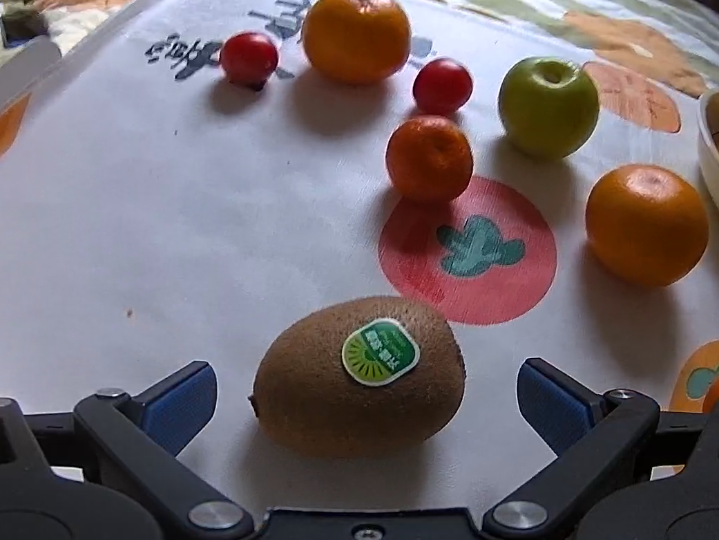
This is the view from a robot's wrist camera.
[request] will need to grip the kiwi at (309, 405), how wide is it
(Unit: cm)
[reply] About 5.9 cm.
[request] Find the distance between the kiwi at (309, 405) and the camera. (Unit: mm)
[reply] About 128 mm.
